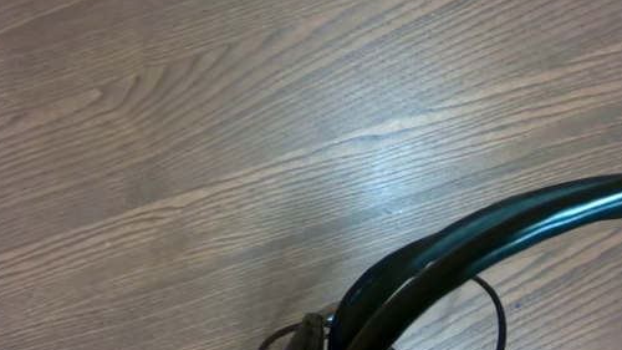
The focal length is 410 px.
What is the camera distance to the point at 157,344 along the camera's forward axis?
373mm

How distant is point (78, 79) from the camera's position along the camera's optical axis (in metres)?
0.411

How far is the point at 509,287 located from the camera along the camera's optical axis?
35.3cm

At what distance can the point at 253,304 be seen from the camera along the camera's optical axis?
0.370 m

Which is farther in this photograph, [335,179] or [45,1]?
[45,1]

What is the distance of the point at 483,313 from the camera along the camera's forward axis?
1.156ft

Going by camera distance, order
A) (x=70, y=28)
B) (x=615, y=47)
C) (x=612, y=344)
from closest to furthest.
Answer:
(x=612, y=344)
(x=615, y=47)
(x=70, y=28)

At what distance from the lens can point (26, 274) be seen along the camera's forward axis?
390 mm

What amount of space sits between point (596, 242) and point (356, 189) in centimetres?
22.9

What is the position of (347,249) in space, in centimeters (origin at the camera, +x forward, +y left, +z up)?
(36.9, -3.4, -6.9)

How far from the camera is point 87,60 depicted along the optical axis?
412 millimetres

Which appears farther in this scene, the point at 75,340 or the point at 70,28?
the point at 70,28

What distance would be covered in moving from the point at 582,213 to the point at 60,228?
43.3 cm

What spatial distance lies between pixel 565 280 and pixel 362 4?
0.324 m

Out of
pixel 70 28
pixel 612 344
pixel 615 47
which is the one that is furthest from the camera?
pixel 70 28

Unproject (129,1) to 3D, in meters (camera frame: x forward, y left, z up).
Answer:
(0.417, 0.176, 0.169)

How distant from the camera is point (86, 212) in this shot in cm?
39.3

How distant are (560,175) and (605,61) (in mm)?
121

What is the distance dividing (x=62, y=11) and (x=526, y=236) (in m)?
0.481

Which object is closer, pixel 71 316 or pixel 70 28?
pixel 71 316

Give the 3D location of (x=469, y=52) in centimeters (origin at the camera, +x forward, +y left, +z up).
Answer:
(38.3, -15.3, 11.7)

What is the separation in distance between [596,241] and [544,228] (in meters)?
0.365

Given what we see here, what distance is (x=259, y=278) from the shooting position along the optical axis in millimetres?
372
